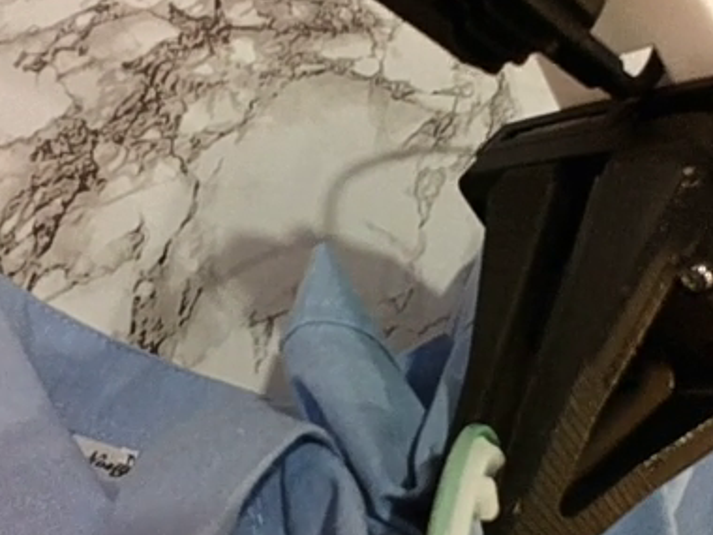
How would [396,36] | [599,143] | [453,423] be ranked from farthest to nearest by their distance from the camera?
[396,36]
[599,143]
[453,423]

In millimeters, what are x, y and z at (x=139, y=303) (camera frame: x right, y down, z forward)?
(-68, 11, 193)

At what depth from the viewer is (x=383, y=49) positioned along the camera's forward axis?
0.997 feet

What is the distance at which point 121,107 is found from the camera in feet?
0.72

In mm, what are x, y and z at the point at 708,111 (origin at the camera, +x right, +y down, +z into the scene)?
(72, -33, 116)

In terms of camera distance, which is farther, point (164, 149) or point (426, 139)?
point (426, 139)

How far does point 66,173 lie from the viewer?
19.9 centimetres

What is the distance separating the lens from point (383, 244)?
0.814 ft

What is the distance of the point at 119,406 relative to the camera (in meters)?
0.17

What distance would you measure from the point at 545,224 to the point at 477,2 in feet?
0.16

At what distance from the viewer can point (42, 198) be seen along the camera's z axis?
0.19 metres

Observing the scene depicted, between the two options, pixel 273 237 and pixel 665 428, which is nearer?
pixel 665 428

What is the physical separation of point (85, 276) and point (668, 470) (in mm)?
170

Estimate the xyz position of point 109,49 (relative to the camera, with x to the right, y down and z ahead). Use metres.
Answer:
(-0.098, -0.085, 0.229)

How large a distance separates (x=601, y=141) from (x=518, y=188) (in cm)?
2.2

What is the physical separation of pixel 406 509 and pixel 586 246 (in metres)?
0.06

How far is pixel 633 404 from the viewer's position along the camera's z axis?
122 mm

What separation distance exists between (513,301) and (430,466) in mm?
37

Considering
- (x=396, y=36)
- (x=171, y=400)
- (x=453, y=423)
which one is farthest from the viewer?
(x=396, y=36)

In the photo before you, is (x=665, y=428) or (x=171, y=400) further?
(x=171, y=400)

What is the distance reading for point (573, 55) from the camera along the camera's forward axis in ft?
0.38

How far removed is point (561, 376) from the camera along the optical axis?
10.7 cm

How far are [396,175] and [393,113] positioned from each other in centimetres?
3.5
